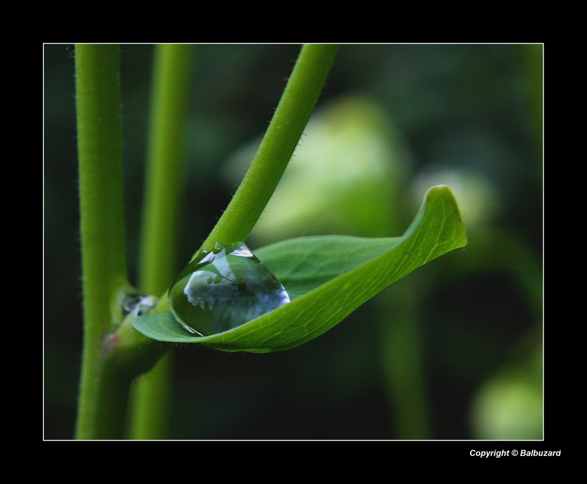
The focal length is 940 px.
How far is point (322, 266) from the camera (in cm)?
7.6
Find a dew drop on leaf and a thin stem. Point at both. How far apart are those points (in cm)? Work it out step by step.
Dew drop on leaf: at (224, 291), depth ~ 7.0 cm
Thin stem: at (98, 235), depth ~ 7.1 cm
Gap in the image plane ~ 1.0 cm
Depth gap = 7.1 - 7.0 = 0.1 cm
Total distance = sqrt(gap in the image plane**2 + depth gap**2) = sqrt(1.0**2 + 0.1**2) = 1.0 cm
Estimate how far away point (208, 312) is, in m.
0.069
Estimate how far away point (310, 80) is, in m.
0.064
